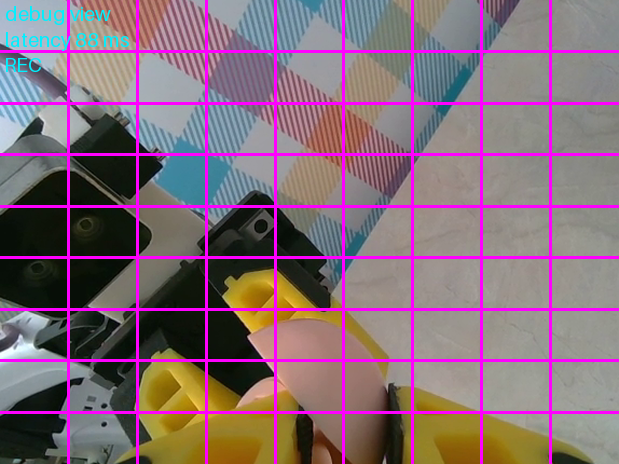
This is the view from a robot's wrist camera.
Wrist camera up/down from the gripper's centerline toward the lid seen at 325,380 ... up
